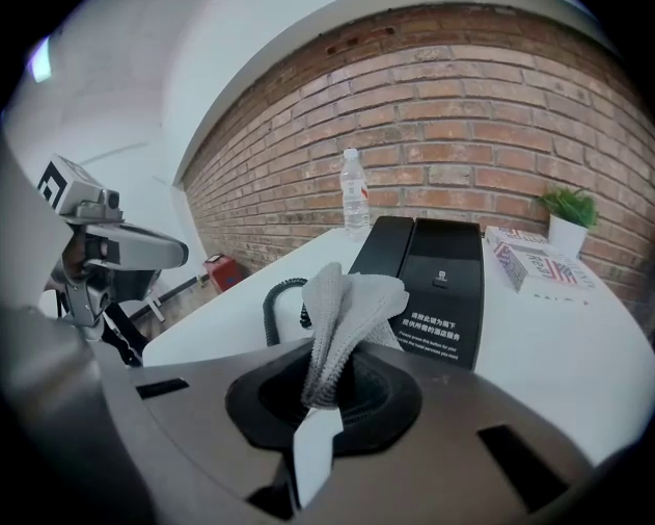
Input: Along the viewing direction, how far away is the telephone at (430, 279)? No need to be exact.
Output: 117 millimetres
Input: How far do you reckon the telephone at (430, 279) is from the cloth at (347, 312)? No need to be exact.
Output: 77 millimetres
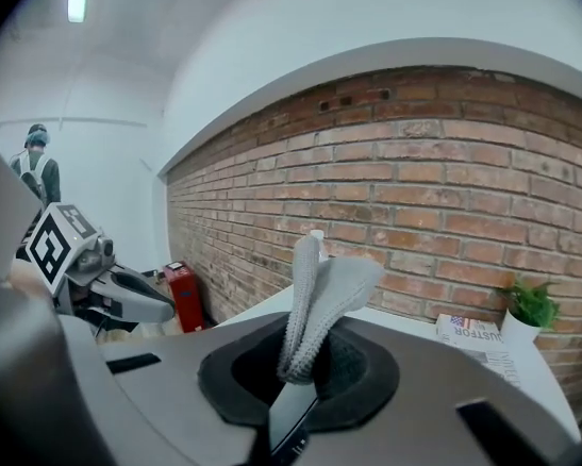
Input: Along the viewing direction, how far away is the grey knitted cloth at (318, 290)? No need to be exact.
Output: 99 millimetres
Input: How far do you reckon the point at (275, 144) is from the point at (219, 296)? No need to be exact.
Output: 1026 millimetres
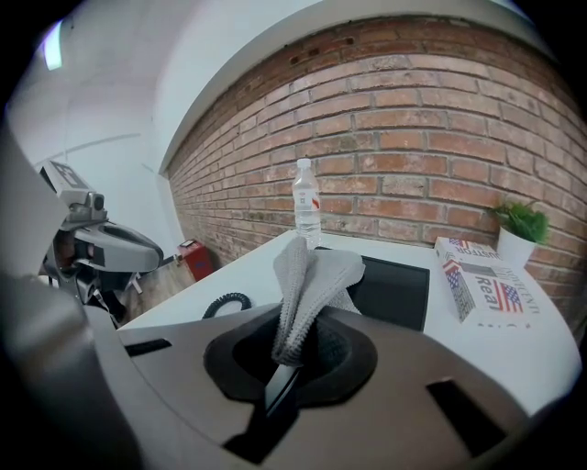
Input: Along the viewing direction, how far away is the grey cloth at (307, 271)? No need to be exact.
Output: 107 millimetres
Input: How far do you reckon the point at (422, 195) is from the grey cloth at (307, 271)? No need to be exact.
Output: 371 millimetres
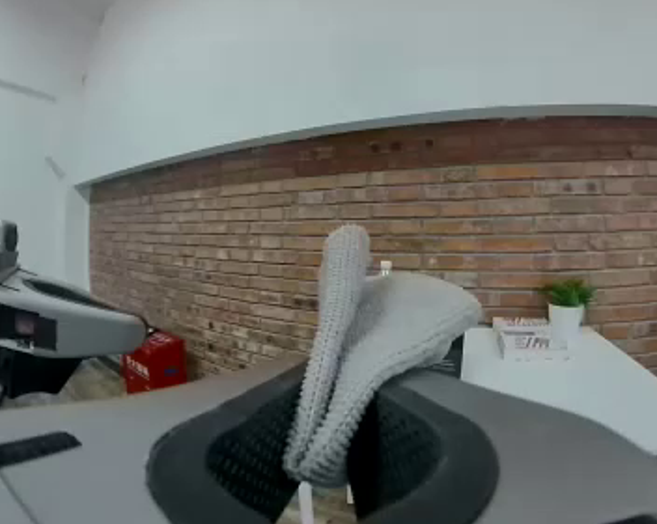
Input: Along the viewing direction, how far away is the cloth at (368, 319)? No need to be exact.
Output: 104 millimetres
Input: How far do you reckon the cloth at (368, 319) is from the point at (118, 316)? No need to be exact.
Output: 169 millimetres
